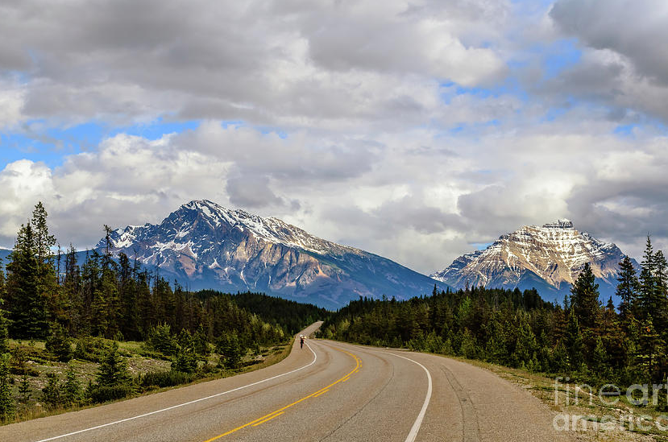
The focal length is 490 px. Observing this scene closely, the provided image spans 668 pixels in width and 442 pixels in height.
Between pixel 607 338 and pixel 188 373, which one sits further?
pixel 607 338

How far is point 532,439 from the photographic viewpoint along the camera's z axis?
1088 centimetres

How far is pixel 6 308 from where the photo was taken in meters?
66.0

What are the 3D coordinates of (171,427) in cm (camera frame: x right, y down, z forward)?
(-412, 522, 1257)

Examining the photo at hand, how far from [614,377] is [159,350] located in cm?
4791

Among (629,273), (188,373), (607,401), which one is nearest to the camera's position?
(607,401)

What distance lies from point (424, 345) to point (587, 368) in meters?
21.2

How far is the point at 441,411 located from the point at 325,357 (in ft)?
110

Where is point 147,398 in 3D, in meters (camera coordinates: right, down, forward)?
(-7.16, 6.85, 19.12)

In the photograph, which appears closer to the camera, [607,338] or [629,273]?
[607,338]

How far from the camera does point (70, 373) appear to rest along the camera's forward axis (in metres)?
24.0

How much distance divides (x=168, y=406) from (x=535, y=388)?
1481cm

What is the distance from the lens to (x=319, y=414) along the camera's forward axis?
559 inches

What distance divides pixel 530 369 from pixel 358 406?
87.4 ft

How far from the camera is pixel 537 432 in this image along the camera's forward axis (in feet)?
38.2

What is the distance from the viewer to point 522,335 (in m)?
56.3

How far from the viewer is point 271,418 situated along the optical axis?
45.0ft

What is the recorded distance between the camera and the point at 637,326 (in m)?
52.7

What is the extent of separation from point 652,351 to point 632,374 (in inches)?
103

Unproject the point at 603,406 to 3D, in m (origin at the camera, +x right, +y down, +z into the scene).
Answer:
(9.26, 6.36, 16.91)

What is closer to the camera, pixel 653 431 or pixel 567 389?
pixel 653 431

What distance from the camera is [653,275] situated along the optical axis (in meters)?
65.6

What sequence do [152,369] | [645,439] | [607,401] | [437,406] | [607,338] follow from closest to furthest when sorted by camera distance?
[645,439], [437,406], [607,401], [152,369], [607,338]
